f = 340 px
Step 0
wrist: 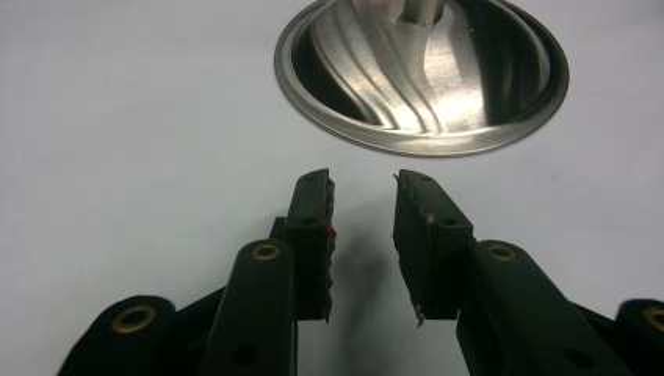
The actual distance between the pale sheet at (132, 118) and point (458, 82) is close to 0.152 metres.
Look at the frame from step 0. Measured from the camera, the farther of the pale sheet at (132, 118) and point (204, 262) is the pale sheet at (132, 118).
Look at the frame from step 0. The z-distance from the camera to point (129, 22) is 0.207 metres.
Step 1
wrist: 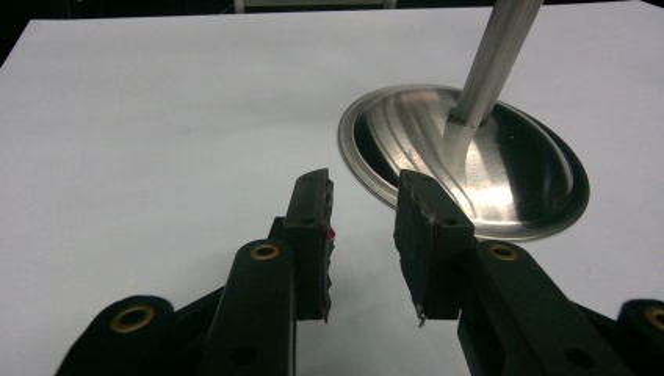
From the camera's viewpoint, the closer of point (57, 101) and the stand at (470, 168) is the stand at (470, 168).
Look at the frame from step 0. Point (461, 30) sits 0.170 metres from the camera.
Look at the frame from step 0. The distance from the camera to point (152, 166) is 0.141 metres.
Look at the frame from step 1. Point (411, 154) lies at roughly 0.189 metres from the camera.
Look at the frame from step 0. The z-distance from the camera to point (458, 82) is 0.154 metres.
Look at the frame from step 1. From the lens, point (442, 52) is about 0.317 metres away.
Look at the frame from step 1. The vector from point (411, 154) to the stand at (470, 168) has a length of 0.032 metres.
